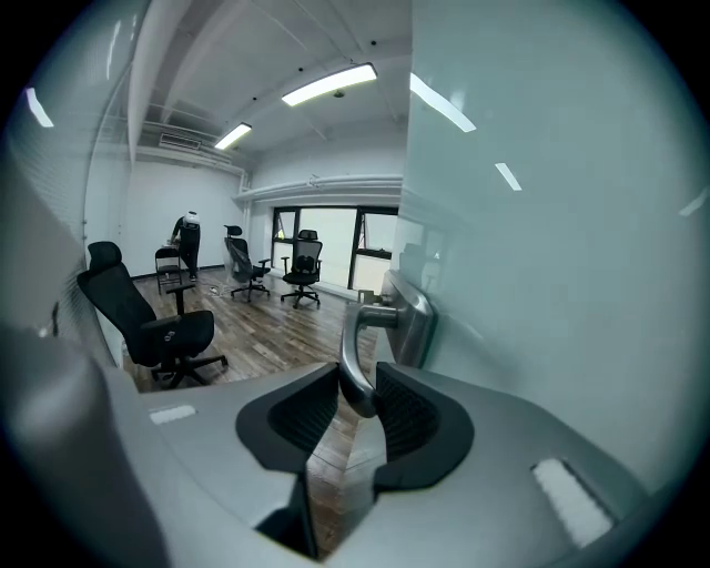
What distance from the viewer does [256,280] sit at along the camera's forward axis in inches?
102.72

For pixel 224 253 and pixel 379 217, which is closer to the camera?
pixel 224 253

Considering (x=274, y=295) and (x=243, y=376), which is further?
(x=274, y=295)

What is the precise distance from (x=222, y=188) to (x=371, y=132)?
11.594ft

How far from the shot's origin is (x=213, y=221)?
3.111 meters

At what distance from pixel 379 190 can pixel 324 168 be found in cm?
114.7

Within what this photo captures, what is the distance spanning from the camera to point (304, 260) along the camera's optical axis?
2610 mm

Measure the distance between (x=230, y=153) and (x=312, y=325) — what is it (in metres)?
4.188

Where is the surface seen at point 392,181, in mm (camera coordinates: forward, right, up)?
(1975, 459, 1290)

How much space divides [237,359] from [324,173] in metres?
3.018

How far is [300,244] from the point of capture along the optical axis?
8.492 feet

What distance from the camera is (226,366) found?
1.082 metres

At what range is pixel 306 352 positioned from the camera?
146.5cm

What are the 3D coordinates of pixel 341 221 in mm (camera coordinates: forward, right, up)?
(3075, -296, 1125)

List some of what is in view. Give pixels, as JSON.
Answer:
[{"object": "metal lever", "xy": [353, 358]}]

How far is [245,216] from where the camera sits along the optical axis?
366.9 cm

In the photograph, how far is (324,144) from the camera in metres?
2.560

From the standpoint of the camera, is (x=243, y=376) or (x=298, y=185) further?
(x=298, y=185)
